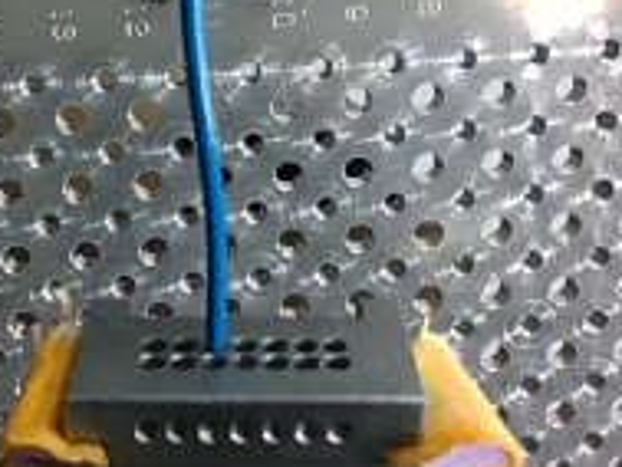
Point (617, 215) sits 30 cm from the camera.
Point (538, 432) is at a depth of 32 cm.
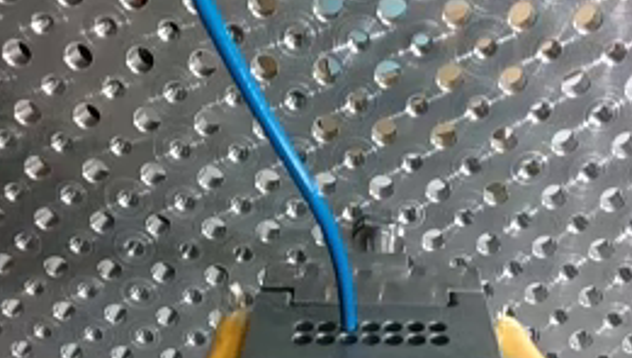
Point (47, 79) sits 25 cm from the camera.
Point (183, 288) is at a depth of 28 cm.
